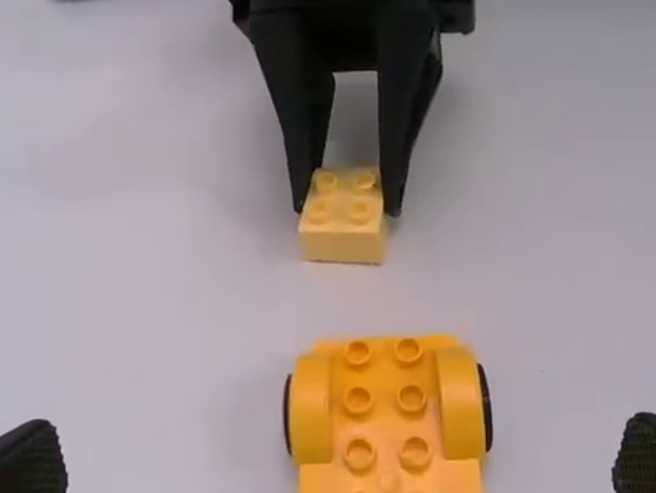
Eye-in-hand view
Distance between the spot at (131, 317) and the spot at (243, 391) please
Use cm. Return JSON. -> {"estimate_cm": 6.1}
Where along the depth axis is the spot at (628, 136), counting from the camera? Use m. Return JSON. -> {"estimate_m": 0.261}
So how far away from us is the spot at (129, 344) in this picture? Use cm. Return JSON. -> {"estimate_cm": 22.5}
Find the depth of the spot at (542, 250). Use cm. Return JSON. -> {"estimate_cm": 22.7}
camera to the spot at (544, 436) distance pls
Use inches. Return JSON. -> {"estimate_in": 7.2}
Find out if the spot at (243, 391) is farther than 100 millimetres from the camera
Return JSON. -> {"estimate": true}
